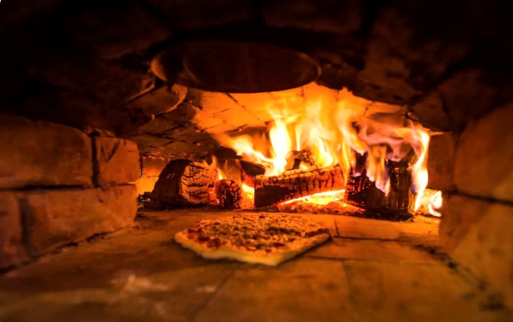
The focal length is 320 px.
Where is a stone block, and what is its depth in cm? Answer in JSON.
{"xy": [75, 215], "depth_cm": 55.7}
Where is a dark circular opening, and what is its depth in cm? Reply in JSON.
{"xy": [234, 66], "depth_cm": 53.0}
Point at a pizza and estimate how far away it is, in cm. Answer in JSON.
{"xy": [253, 237], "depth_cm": 57.1}
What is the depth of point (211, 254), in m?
0.50
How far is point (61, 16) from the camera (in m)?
0.39
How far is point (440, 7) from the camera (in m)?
0.34
